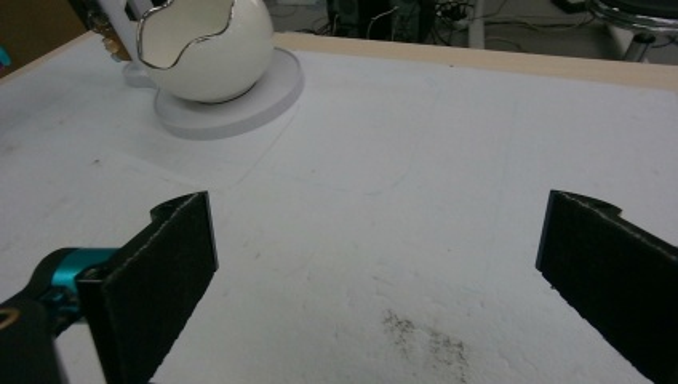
The z-distance from the camera to the spot at pixel (202,135) is 34.2 centimetres.
The z-distance from the camera to the bowl at (203,48) is 29.4 centimetres.
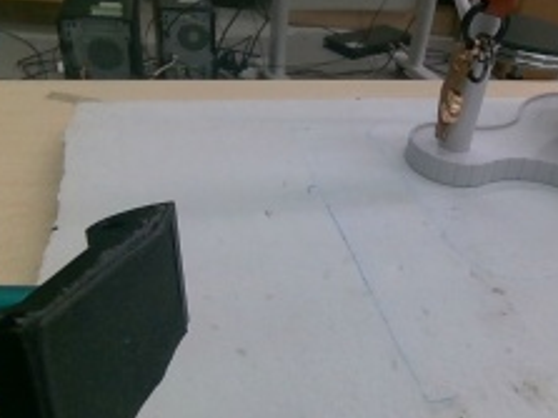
The z-distance from the camera to the key stand at (466,88) is 29.2 centimetres.
The z-distance from the camera to the spot at pixel (118,276) is 7.7 centimetres.
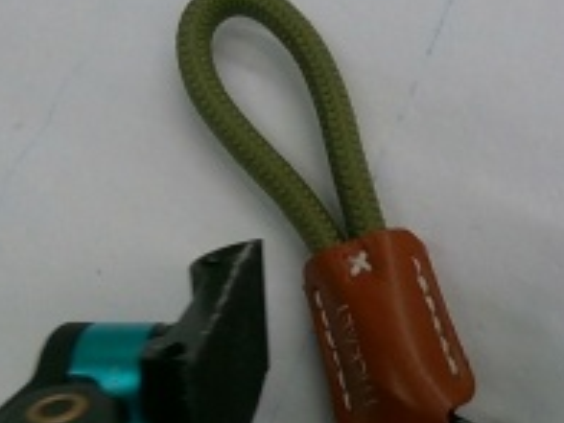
The z-distance from the camera to the spot at pixel (10,338) is 12.7 centimetres.
The z-distance from the camera to the spot at pixel (283,73) is 14.0 centimetres.
